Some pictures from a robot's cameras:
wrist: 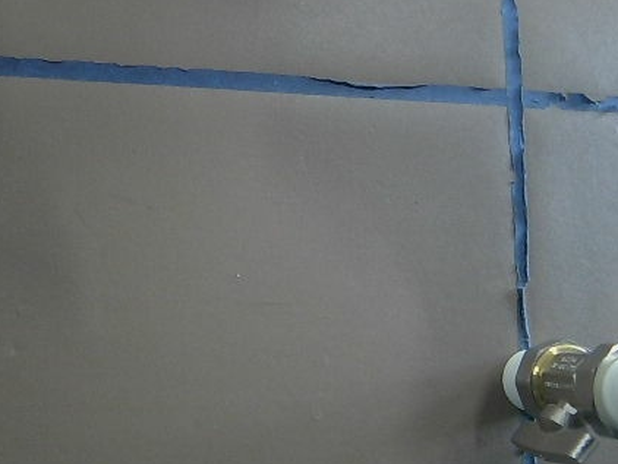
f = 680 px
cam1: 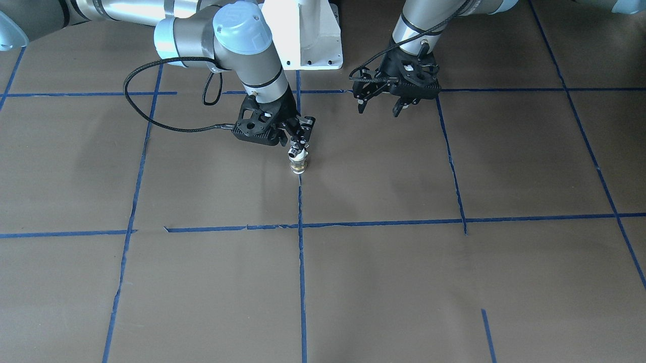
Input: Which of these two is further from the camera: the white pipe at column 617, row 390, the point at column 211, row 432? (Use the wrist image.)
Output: The point at column 211, row 432
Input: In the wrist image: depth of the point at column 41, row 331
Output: 12.1 inches
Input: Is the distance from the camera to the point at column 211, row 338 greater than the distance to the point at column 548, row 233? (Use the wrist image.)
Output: No
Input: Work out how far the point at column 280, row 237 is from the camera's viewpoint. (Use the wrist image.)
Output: 13.6 inches
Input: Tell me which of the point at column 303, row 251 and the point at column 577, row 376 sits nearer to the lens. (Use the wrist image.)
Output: The point at column 577, row 376
